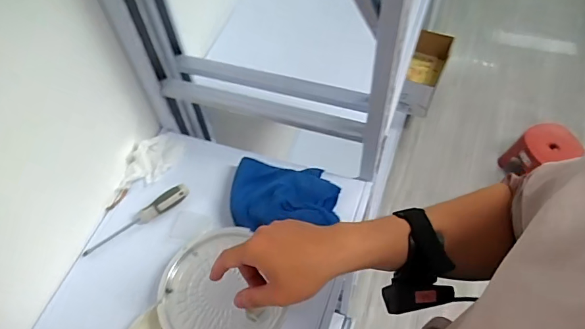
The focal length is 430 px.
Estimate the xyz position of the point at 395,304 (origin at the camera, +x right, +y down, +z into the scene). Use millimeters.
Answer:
(108, 148, 442)

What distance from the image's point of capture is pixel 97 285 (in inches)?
25.51

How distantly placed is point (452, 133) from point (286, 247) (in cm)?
190.4

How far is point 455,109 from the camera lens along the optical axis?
2.105 m

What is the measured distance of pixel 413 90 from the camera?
1769mm

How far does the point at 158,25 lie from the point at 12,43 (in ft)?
0.705

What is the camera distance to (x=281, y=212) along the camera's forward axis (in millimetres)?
622

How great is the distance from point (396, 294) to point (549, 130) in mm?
1582

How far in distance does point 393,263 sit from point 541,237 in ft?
0.571

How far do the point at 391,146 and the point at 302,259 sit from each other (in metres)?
1.509

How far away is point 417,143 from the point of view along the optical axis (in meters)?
2.146

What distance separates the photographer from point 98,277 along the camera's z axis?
2.145 ft

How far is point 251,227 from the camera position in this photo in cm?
62.8

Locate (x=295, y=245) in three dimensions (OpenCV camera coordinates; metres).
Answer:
(0.002, 0.082, 0.429)

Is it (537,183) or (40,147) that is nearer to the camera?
(537,183)

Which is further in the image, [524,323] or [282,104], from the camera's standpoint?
[282,104]

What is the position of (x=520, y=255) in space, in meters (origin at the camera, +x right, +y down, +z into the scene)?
(0.157, 0.063, 0.293)

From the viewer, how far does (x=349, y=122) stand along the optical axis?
68.6 cm

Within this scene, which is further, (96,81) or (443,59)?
(443,59)

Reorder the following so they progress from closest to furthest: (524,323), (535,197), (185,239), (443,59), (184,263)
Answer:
(524,323), (535,197), (184,263), (185,239), (443,59)

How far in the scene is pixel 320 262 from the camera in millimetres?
423

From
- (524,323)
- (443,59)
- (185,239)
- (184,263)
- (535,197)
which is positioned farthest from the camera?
(443,59)

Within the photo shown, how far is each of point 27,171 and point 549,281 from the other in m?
0.778
